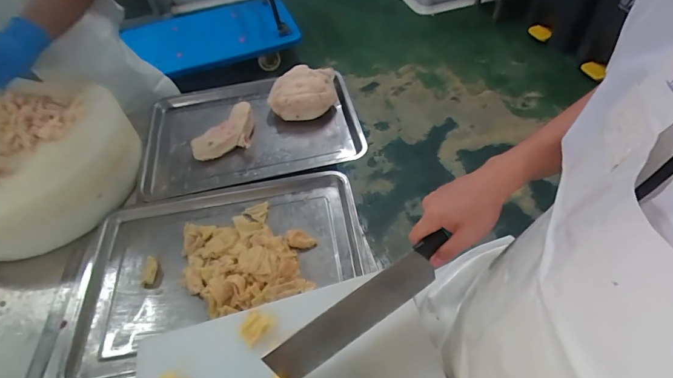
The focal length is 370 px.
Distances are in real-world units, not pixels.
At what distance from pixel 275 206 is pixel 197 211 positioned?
15.8 centimetres

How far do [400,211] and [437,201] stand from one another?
4.221ft

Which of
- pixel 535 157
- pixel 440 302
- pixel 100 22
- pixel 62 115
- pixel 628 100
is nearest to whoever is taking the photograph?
pixel 628 100

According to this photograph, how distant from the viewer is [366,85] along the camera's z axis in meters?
2.51

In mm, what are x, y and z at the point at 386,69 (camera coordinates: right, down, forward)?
(350, -836, 2601)

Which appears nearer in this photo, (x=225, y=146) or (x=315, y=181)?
(x=315, y=181)

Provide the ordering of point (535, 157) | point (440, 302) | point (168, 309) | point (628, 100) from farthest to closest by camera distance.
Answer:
point (168, 309)
point (440, 302)
point (535, 157)
point (628, 100)

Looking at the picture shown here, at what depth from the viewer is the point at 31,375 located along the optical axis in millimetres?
570

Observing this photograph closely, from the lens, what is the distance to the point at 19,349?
2.111ft

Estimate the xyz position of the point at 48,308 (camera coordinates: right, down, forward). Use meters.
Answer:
(-0.508, 0.211, 0.664)

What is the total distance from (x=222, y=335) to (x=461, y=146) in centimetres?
168.5

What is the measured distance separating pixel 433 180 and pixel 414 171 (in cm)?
10.4

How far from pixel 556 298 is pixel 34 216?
80.8cm

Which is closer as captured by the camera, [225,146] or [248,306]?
[248,306]

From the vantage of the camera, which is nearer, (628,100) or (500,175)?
(628,100)

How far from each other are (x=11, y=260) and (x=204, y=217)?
35.7 cm

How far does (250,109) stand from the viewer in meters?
0.89

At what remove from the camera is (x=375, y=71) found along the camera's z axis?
259.3 centimetres

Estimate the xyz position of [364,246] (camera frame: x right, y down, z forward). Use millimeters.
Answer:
(49, 101, 651)

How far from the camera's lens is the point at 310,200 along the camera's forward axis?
0.74 m

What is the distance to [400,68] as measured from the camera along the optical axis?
258.0cm

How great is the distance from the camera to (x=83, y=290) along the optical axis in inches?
26.41

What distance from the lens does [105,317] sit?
624mm
